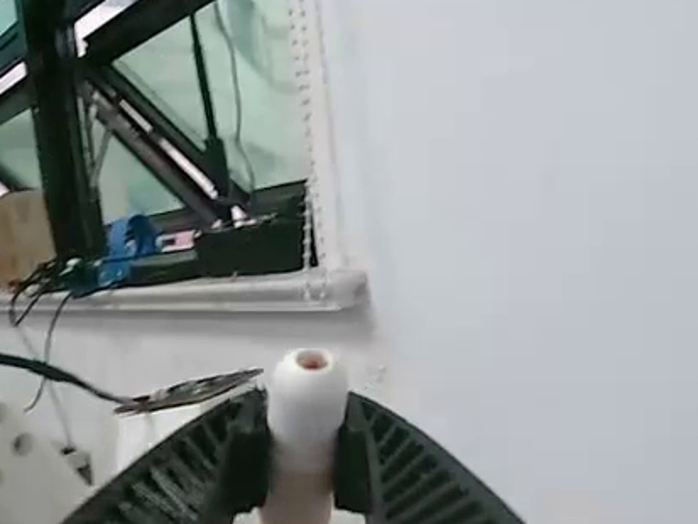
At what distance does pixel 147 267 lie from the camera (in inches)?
41.23

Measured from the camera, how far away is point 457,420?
63.3 centimetres

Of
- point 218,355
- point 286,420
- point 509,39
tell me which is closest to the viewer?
point 286,420

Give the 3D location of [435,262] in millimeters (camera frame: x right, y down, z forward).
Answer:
(72, 1, 634)

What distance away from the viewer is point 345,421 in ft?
0.40

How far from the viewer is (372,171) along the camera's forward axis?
680mm

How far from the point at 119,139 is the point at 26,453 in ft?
5.15

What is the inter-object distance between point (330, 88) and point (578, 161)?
10.65 inches

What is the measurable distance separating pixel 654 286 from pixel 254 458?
435mm

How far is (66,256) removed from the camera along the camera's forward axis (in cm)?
160.7

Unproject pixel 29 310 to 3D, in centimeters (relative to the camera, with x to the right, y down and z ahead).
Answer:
(-56.4, 8.5, 135.7)

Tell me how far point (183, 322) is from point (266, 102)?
16.71 inches

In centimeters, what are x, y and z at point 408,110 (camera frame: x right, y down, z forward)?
(5.0, -12.8, 64.1)

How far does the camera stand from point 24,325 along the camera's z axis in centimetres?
141.0

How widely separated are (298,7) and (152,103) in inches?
36.33

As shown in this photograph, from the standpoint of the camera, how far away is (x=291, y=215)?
824 mm

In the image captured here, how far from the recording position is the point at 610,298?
0.52m

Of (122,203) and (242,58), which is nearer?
(242,58)

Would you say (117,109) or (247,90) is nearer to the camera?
(247,90)

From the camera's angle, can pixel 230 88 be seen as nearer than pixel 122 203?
Yes

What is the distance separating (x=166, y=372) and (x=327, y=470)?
92.6cm

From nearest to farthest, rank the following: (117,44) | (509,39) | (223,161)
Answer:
(509,39)
(223,161)
(117,44)

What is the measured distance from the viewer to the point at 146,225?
1.23 meters
